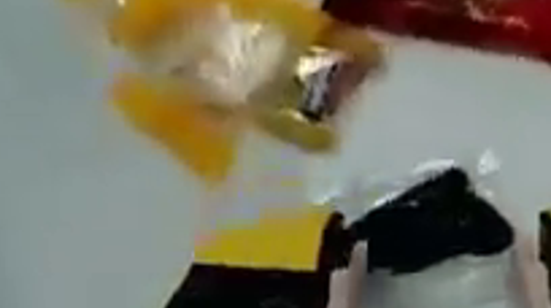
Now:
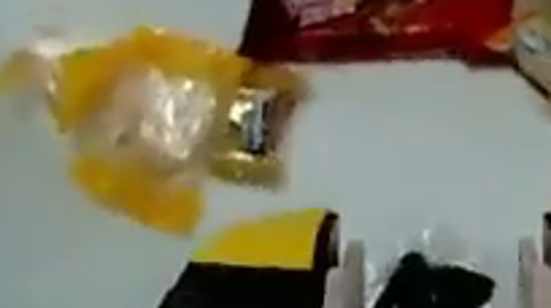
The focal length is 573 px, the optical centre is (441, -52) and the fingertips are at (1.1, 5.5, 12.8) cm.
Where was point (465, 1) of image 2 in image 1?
out of view
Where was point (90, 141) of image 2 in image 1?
[143, 65]
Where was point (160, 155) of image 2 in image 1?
[212, 95]
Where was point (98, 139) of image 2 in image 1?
[152, 64]
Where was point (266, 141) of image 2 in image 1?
[324, 106]
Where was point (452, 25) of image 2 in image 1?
out of view
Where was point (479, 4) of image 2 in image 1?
out of view
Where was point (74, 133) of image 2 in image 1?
[127, 51]
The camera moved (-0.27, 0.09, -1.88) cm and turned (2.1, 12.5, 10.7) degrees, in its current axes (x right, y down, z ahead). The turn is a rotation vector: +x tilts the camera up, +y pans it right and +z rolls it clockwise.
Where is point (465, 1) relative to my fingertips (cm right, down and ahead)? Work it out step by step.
Match in image 1: out of view, so can't triangulate
Depth ~ 19.8 cm
Right of the camera = (x - centre x) * depth / focal length = (465 - 441) * 19.8 / 573 = 0.8 cm
Down from the camera = (y - centre y) * depth / focal length = (1 - (-52)) * 19.8 / 573 = 1.8 cm
Offset = (right, down, depth) - fingertips = (0.8, 1.8, 19.8) - (1.1, 5.5, 12.8) = (-0.3, -3.7, 7.0) cm
Between the fingers? no
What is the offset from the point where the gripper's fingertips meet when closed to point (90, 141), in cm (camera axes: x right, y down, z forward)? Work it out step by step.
Match in image 1: (143, 65)
Lens distortion: too large to triangulate
Depth ~ 17.4 cm
Right of the camera ~ -13.0 cm
Down from the camera ~ 7.1 cm
Offset = (right, down, depth) - fingertips = (-13.0, 7.1, 17.4) - (1.1, 5.5, 12.8) = (-14.1, 1.6, 4.6) cm
Between the fingers? no
